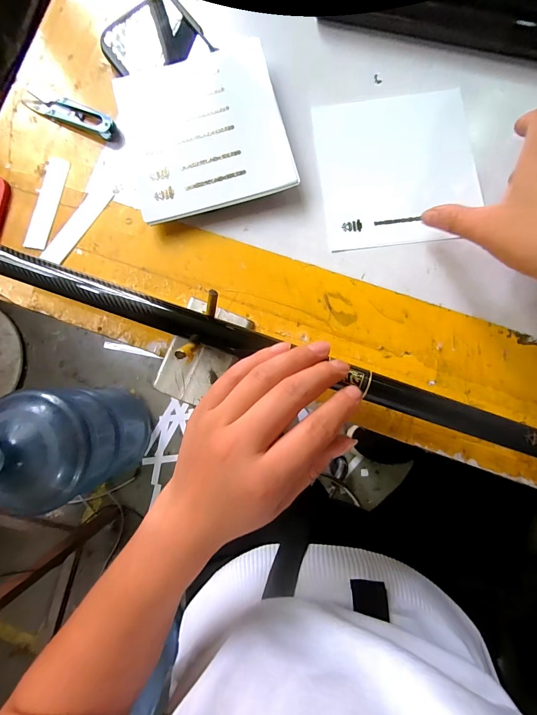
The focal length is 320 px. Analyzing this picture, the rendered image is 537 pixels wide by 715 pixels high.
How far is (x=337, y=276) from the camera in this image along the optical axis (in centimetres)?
26.8

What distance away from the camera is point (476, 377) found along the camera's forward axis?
253 mm

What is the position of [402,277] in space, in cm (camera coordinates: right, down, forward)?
(11.1, -6.6, 26.5)

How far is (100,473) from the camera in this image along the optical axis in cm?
78.3

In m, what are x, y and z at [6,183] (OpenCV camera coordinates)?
(-0.236, -0.156, 0.289)

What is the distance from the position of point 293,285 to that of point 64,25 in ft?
1.089

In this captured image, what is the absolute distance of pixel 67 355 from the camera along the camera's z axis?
40.29 inches

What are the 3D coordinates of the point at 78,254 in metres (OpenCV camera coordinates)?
(-0.166, -0.090, 0.281)

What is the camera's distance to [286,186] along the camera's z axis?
26.3cm

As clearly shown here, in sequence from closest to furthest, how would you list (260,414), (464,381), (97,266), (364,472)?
(260,414) → (464,381) → (97,266) → (364,472)

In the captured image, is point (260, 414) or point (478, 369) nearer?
point (260, 414)

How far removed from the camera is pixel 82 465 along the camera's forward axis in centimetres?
66.2

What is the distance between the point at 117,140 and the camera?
0.957 feet

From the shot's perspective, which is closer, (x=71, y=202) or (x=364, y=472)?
(x=71, y=202)

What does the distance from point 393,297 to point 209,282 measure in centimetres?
15.3

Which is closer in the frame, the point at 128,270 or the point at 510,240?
the point at 510,240

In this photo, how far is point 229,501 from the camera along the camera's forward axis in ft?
0.575

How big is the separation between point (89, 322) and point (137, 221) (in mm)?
98

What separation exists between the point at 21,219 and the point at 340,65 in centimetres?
31.5

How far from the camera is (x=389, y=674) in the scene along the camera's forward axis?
220mm

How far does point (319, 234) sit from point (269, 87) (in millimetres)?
132

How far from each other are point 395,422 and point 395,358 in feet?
0.164

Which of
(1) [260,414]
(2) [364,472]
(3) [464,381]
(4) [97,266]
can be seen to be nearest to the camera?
(1) [260,414]
